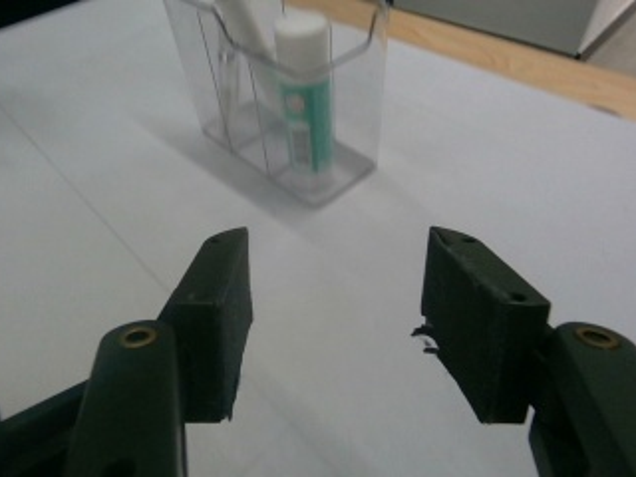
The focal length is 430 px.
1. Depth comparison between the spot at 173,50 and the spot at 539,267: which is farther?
the spot at 173,50
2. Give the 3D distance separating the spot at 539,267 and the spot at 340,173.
11.7 cm
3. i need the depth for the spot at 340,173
25.6 cm
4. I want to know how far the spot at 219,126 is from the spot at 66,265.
12.8 cm
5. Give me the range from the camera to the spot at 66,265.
24.0 cm
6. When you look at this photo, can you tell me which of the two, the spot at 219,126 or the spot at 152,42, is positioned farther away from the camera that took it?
the spot at 152,42
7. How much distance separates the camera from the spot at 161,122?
33.4 cm
